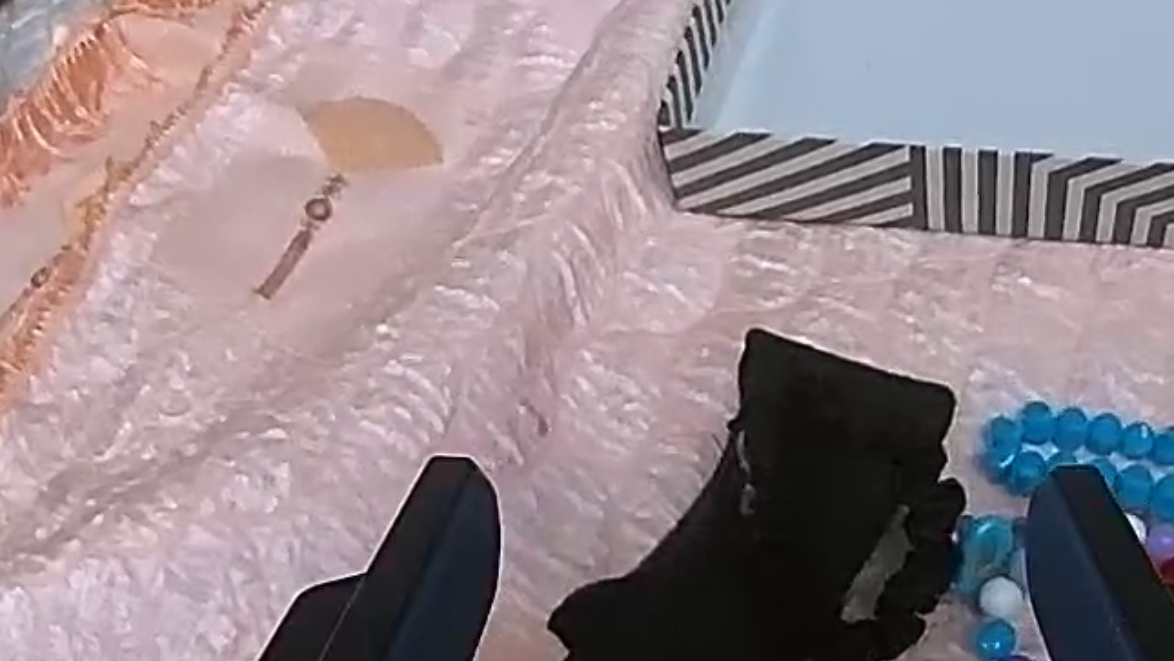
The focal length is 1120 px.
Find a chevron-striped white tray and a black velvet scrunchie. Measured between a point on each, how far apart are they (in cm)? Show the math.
Chevron-striped white tray: pixel (1156, 197), depth ≈ 30.5 cm
Black velvet scrunchie: pixel (756, 579), depth ≈ 23.0 cm
Offset in the image plane ≈ 14.0 cm
Depth offset = 30.5 − 23.0 = 7.5 cm
Total distance = √(offset in the image plane² + depth offset²) = √(14.0² + 7.5²) = 15.9 cm
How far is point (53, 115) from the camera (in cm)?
42.7
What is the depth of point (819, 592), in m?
0.23
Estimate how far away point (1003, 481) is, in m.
0.27
